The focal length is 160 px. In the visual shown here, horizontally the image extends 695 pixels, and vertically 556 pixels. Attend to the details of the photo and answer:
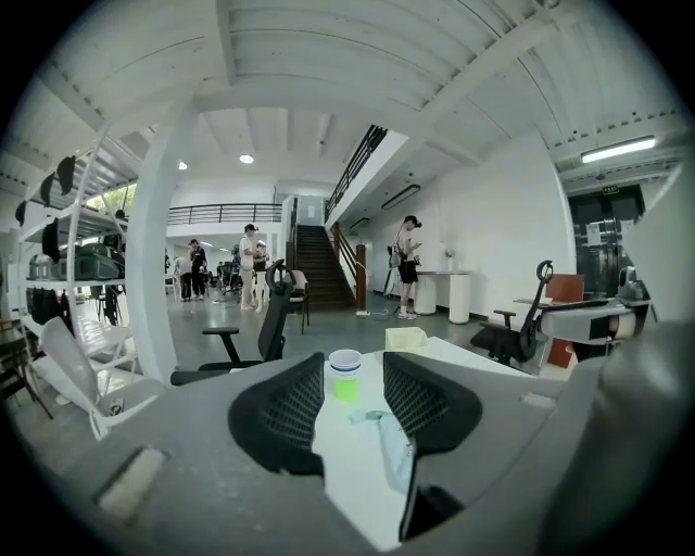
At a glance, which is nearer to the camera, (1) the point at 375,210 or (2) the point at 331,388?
(2) the point at 331,388

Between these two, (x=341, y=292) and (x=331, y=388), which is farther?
(x=341, y=292)

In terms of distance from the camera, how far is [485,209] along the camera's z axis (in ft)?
6.34

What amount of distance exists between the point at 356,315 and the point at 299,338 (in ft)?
4.14

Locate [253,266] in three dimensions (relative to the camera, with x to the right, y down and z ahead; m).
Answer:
(-2.011, -0.160, 3.110)

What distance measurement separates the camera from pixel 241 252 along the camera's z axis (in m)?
2.94

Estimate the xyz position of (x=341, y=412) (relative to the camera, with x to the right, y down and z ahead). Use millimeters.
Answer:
(-20, 308, 301)

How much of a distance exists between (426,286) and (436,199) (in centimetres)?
173.6

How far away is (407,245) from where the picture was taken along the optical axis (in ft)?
7.78

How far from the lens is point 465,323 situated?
2.10 metres

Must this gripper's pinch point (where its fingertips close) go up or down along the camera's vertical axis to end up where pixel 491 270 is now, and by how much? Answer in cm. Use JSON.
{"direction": "up", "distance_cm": 10.1}

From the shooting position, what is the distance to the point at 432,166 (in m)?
2.44

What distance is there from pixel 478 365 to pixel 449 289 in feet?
8.60

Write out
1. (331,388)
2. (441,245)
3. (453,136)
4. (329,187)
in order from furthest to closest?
1. (329,187)
2. (441,245)
3. (453,136)
4. (331,388)

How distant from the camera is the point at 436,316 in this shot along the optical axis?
258.4cm

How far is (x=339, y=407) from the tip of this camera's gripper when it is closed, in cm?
32.7

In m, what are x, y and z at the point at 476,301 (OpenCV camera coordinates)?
(1.972, 0.426, 2.177)

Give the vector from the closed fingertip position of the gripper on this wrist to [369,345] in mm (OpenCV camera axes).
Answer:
(204, 728, 1577)

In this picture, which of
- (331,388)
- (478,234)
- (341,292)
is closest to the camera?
(331,388)

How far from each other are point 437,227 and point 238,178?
513.4cm

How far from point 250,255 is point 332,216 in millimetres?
2664

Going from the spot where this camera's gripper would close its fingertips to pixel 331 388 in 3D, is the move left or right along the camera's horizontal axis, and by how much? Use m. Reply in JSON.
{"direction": "left", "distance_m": 0.058}

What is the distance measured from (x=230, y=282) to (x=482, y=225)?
584.0 centimetres

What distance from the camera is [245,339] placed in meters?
1.71

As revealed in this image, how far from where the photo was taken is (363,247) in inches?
128.98

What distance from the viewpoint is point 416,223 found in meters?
2.53

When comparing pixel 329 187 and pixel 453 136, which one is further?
pixel 329 187
